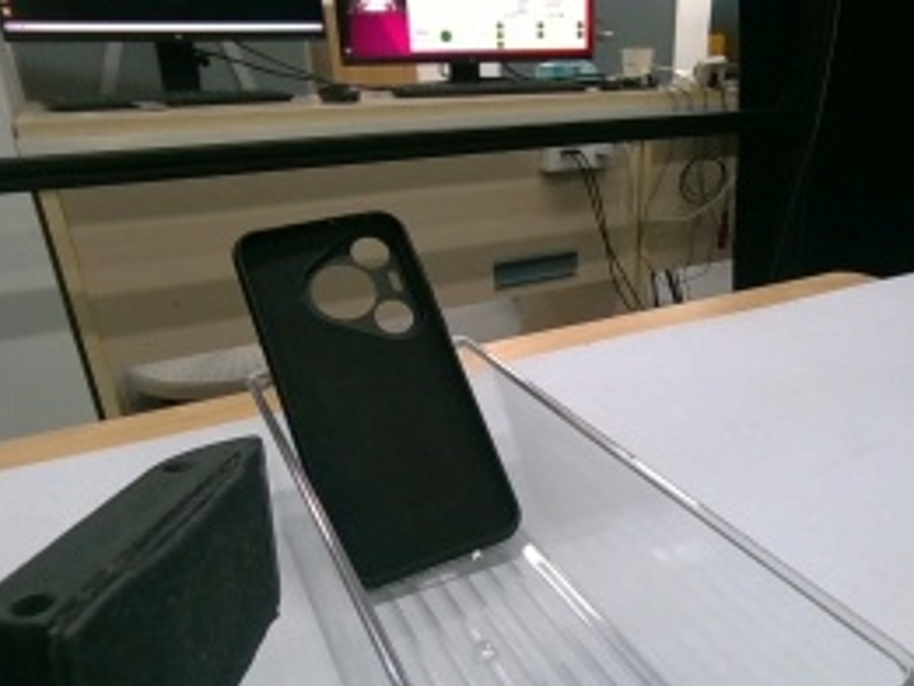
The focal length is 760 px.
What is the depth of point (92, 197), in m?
1.253
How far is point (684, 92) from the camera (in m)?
1.742
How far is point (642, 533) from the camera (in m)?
0.245
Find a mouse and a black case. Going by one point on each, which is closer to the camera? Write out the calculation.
Mouse: pixel (334, 92), depth ≈ 149.1 cm
Black case: pixel (400, 463), depth ≈ 32.0 cm
Depths: 32.0 < 149.1
Closer to the camera: black case
